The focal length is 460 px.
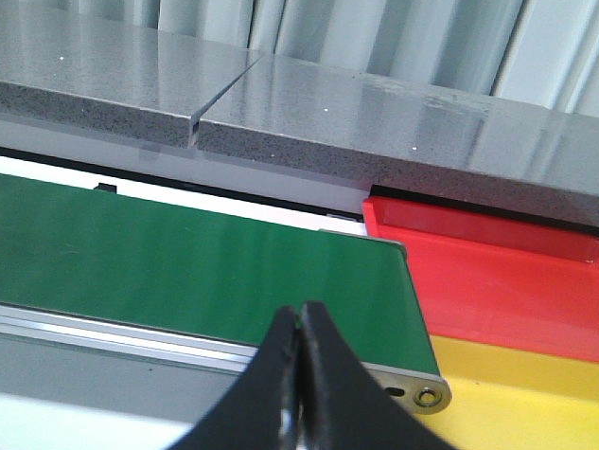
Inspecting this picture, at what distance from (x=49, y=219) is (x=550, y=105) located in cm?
104.5

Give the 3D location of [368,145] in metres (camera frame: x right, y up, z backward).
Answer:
(0.082, 0.094, -0.544)

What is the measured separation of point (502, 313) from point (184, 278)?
0.304 m

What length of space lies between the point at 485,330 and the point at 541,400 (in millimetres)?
76

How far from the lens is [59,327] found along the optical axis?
0.853ft

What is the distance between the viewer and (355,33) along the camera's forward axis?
1.022m

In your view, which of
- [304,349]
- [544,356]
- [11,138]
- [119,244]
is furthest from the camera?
[11,138]

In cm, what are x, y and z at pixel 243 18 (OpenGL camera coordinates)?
(-12.1, 44.8, -100.2)

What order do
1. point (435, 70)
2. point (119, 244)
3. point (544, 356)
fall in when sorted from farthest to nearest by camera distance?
point (435, 70) → point (544, 356) → point (119, 244)

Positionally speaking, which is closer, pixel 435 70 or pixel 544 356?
pixel 544 356

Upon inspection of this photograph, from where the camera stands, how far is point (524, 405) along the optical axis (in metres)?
0.343

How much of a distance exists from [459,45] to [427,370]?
935mm

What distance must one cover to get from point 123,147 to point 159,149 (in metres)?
0.044

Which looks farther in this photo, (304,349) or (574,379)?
(574,379)

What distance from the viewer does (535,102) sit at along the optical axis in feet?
3.385

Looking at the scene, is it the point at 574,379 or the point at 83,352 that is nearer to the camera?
the point at 83,352

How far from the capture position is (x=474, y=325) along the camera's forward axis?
41.8cm

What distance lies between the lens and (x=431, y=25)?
100.1 cm

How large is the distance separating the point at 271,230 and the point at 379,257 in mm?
90

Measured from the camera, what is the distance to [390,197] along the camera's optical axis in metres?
0.555

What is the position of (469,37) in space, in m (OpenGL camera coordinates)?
(0.372, 0.409, -1.010)

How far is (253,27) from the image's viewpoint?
3.339 ft

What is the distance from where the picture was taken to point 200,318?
10.73 inches
